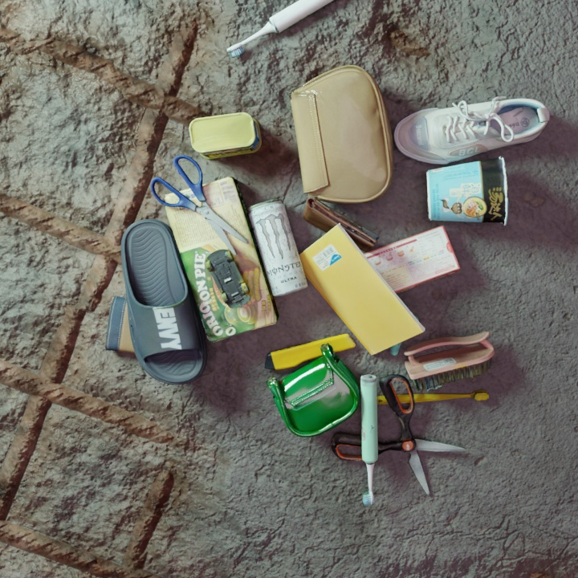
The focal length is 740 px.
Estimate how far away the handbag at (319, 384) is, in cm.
117.9
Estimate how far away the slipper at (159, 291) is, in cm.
112.5
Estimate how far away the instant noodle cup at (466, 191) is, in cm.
114.9
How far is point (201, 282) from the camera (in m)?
1.125
